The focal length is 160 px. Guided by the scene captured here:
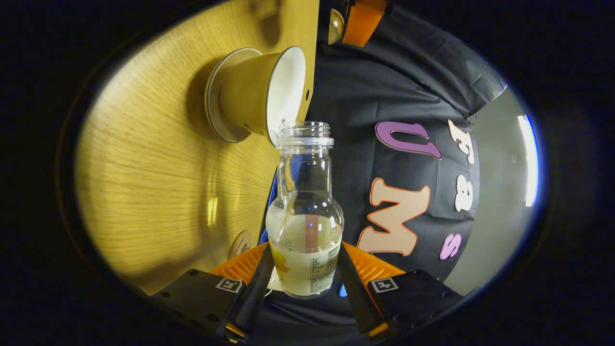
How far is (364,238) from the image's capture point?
0.560 meters

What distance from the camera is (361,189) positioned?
0.597 metres

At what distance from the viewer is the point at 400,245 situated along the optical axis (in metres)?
0.542

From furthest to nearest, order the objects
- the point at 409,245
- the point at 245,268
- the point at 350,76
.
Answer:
1. the point at 350,76
2. the point at 409,245
3. the point at 245,268

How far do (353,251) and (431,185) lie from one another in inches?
29.24

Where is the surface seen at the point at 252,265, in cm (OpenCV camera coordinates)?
(-3.8, 6.9, 8.4)

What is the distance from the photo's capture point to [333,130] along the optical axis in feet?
2.138

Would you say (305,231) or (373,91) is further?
(373,91)

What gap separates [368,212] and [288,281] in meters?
0.552

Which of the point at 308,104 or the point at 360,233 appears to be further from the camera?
the point at 308,104

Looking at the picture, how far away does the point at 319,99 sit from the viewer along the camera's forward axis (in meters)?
0.679

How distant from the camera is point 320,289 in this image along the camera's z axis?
10.2 centimetres

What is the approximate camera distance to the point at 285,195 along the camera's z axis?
9.5cm

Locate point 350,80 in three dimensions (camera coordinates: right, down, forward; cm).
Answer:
(23.3, -59.7, 66.1)

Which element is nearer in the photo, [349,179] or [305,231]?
[305,231]

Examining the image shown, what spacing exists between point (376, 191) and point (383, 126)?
355 millimetres

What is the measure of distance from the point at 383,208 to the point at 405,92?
0.761 metres

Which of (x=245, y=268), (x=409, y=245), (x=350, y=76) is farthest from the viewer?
(x=350, y=76)

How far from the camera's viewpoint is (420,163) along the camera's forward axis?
600 mm

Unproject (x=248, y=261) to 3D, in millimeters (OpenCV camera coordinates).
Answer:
(-43, 69, 90)

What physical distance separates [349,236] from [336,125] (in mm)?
549

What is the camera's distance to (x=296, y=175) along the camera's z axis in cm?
9.0

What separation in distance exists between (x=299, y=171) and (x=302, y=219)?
3.3cm
